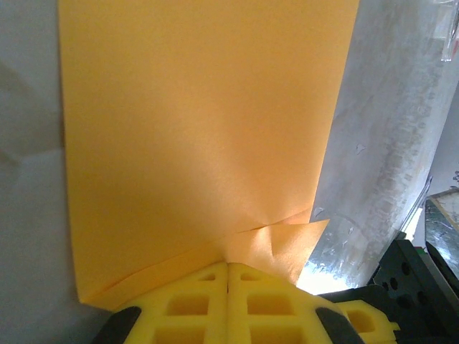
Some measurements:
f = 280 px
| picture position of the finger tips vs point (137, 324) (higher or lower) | higher |
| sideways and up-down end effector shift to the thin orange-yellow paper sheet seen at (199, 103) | 0.7 cm left, then 5.8 cm up |
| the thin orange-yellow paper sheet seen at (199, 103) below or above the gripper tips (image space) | above |
